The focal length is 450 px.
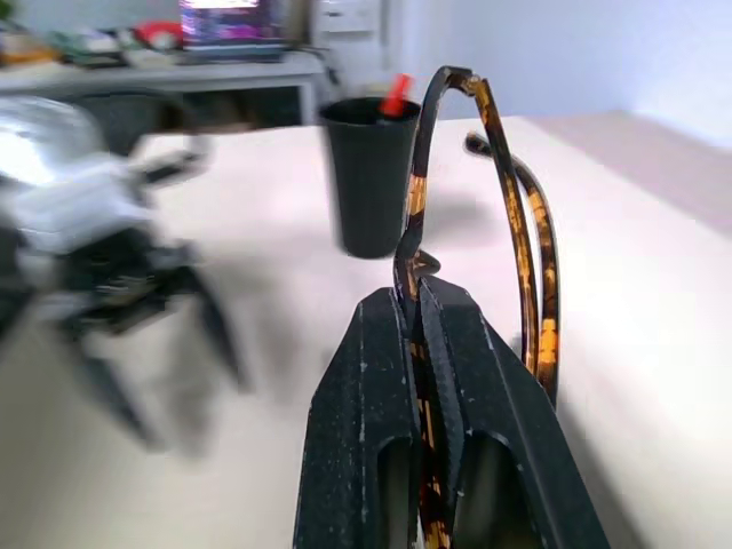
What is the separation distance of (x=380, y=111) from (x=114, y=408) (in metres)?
0.284

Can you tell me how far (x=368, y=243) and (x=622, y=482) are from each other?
0.769 feet

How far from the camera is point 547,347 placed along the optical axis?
94mm

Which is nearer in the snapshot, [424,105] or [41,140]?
[424,105]

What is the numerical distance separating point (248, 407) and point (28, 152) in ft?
0.565

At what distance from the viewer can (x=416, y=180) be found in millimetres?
102

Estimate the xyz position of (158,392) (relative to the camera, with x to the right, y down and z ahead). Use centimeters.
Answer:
(-11.7, 7.1, 26.8)

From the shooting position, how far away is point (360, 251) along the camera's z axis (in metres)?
0.380

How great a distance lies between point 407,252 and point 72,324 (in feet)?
0.604

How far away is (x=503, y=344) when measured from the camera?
7.1 centimetres

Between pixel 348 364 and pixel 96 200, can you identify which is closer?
pixel 348 364

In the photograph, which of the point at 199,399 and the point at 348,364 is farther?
the point at 199,399

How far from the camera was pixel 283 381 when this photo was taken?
27.5 centimetres

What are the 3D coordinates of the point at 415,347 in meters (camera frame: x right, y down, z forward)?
(0.010, 0.013, 0.079)

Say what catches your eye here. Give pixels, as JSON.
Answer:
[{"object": "glasses", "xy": [520, 252]}]

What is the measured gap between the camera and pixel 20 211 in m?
0.185

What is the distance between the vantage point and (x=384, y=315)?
78 mm

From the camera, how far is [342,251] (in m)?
0.400
